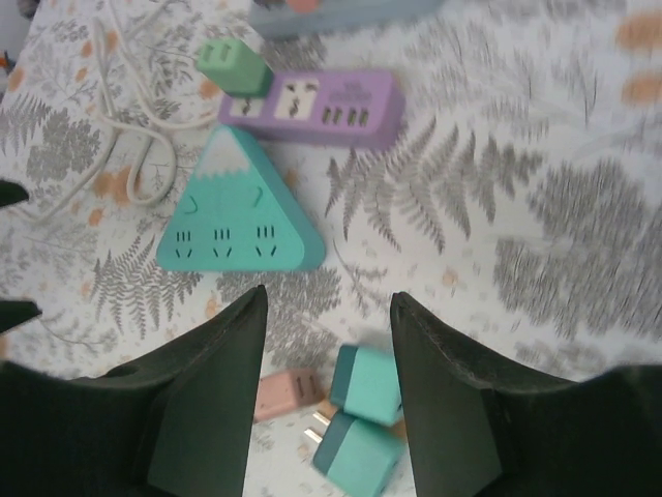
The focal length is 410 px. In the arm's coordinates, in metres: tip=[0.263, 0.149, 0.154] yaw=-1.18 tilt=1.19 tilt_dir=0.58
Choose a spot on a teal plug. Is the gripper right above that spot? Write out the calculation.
Teal plug: at (366, 385)
Where the gripper would land: (424, 328)
Error right in the picture ≈ -0.032 m
Error up in the picture ≈ -0.036 m
Picture right, in the arm's axes = (cos(yaw), sin(yaw)) = (cos(-1.18), sin(-1.18)) = (0.381, -0.925)
Picture up, in the arm's axes = (-sin(yaw), cos(yaw)) = (0.925, 0.381)
Move = error right × picture right + error up × picture up = -0.032 × (0.381, -0.925) + (-0.036) × (0.925, 0.381) = (-0.045, 0.016) m
Target = tip + move = (0.263, 0.149) + (-0.045, 0.016) = (0.218, 0.165) m
Distance to move = √((-0.045)² + 0.016²) = 0.048 m
Lined up (within 0.02 m)? 0.048 ≥ 0.02, so no
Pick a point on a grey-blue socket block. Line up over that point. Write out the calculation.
Grey-blue socket block: at (274, 21)
Where the gripper would land: (424, 328)
Error right in the picture ≈ -0.108 m
Error up in the picture ≈ 0.270 m
Picture right, in the arm's axes = (cos(yaw), sin(yaw)) = (cos(-1.18), sin(-1.18)) = (0.381, -0.925)
Picture up, in the arm's axes = (-sin(yaw), cos(yaw)) = (0.925, 0.381)
Move = error right × picture right + error up × picture up = -0.108 × (0.381, -0.925) + 0.270 × (0.925, 0.381) = (0.209, 0.203) m
Target = tip + move = (0.263, 0.149) + (0.209, 0.203) = (0.472, 0.352) m
Distance to move = √(0.209² + 0.203²) = 0.291 m
Lined up to begin with (within 0.02 m)? 0.291 ≥ 0.02, so no
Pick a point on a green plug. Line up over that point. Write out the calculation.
Green plug: at (226, 61)
Where the gripper would land: (424, 328)
Error right in the picture ≈ -0.115 m
Error up in the picture ≈ 0.191 m
Picture right, in the arm's axes = (cos(yaw), sin(yaw)) = (cos(-1.18), sin(-1.18)) = (0.381, -0.925)
Picture up, in the arm's axes = (-sin(yaw), cos(yaw)) = (0.925, 0.381)
Move = error right × picture right + error up × picture up = -0.115 × (0.381, -0.925) + 0.191 × (0.925, 0.381) = (0.133, 0.179) m
Target = tip + move = (0.263, 0.149) + (0.133, 0.179) = (0.396, 0.328) m
Distance to move = √(0.133² + 0.179²) = 0.223 m
Lined up to begin with (within 0.02 m)? 0.223 ≥ 0.02, so no
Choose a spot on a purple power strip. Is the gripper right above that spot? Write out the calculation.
Purple power strip: at (321, 108)
Where the gripper would land: (424, 328)
Error right in the picture ≈ -0.060 m
Error up in the picture ≈ 0.164 m
Picture right, in the arm's axes = (cos(yaw), sin(yaw)) = (cos(-1.18), sin(-1.18)) = (0.381, -0.925)
Picture up, in the arm's axes = (-sin(yaw), cos(yaw)) = (0.925, 0.381)
Move = error right × picture right + error up × picture up = -0.060 × (0.381, -0.925) + 0.164 × (0.925, 0.381) = (0.129, 0.118) m
Target = tip + move = (0.263, 0.149) + (0.129, 0.118) = (0.392, 0.267) m
Distance to move = √(0.129² + 0.118²) = 0.175 m
Lined up (within 0.02 m)? 0.175 ≥ 0.02, so no
